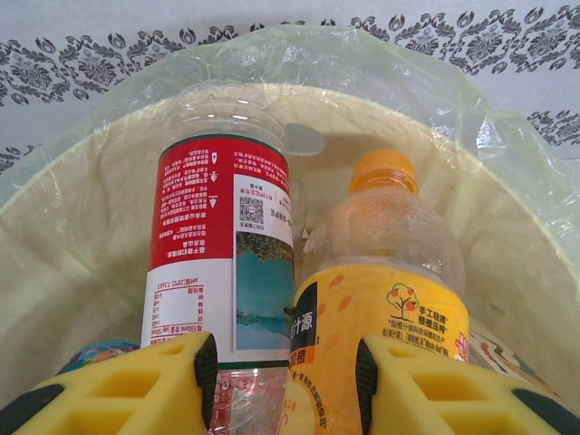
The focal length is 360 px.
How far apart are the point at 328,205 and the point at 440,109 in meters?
0.106

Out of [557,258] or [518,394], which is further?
[557,258]

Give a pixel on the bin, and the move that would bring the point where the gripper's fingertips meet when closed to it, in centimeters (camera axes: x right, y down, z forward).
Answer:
(72, 236), offset (-11.5, -2.6, 9.7)

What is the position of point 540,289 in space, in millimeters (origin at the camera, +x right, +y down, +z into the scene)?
(110, 30, 151)

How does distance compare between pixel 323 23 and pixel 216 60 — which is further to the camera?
pixel 323 23

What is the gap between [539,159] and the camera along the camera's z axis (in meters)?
0.149

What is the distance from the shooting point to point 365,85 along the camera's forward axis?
0.588 feet

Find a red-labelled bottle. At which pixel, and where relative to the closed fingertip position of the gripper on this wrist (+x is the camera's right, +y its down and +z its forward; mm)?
(195,217), offset (-34, -35, 39)

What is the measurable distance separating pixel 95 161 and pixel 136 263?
0.089 metres

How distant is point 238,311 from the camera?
0.399 ft

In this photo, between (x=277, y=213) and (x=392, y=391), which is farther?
(x=277, y=213)

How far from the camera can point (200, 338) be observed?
8.6 cm

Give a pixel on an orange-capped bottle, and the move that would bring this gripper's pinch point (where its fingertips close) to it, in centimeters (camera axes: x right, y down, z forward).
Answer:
(384, 272), offset (3.1, -1.8, 1.8)

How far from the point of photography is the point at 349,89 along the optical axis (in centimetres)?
18.1

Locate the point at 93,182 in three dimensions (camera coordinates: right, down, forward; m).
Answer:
(-0.100, -0.020, 0.186)

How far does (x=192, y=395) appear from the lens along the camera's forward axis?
7.3 centimetres

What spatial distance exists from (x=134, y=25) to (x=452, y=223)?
28.2cm

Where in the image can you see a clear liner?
[471, 100]

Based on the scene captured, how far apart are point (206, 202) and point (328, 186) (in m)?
0.123

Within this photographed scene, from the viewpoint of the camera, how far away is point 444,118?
0.544ft

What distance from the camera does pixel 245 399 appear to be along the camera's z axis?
4.48 inches
